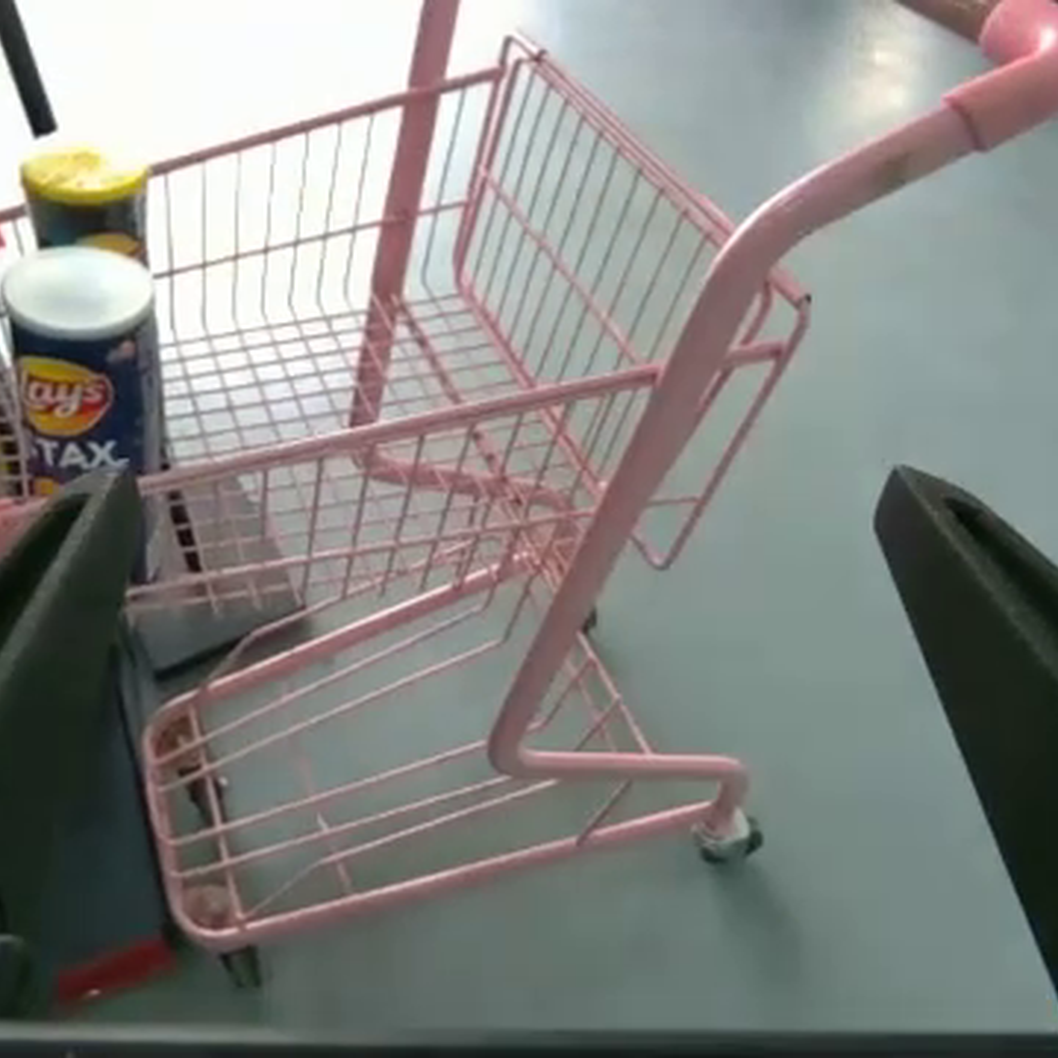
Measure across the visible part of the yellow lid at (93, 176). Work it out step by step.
Real size ≈ 6.4 cm
Edge pixels: (22, 176), (145, 176)
Size in pixels = 145 − 22 = 123 px
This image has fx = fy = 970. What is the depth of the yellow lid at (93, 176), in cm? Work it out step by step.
Depth = focal length × real size ÷ size in pixels = 970 × 6.4 ÷ 123 = 50.5 cm
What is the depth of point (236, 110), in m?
2.281
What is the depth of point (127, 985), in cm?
101.0
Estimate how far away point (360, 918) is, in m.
1.094
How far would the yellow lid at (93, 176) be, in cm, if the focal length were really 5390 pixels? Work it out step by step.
Depth = focal length × real size ÷ size in pixels = 5390 × 6.4 ÷ 123 = 280.5 cm
